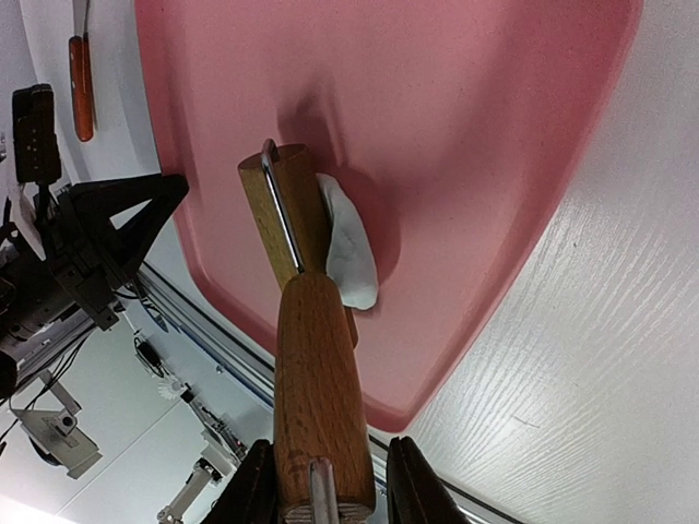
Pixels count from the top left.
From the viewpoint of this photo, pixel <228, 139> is 18 cm away.
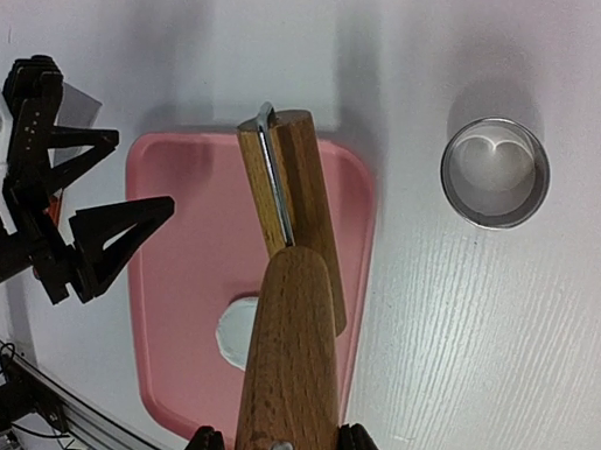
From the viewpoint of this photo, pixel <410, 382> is 27 cm away.
